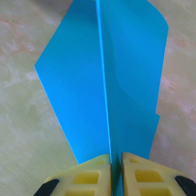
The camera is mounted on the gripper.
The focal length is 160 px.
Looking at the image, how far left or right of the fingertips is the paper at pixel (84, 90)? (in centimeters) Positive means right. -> -2.4
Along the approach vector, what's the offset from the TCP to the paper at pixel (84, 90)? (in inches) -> 1.7
